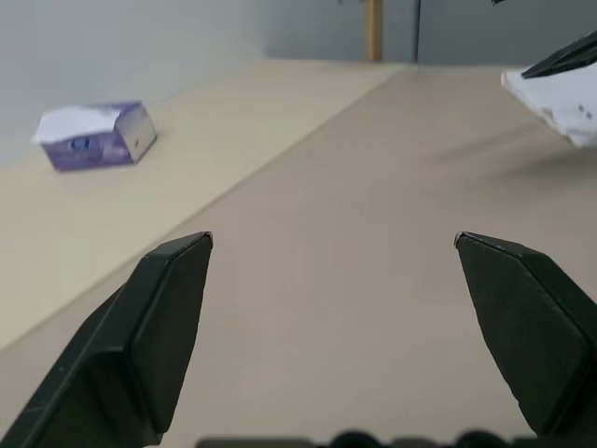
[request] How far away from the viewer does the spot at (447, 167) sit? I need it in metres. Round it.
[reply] 0.38 metres
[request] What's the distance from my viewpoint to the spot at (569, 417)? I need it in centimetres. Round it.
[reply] 6 centimetres
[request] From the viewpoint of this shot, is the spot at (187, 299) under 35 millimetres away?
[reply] no
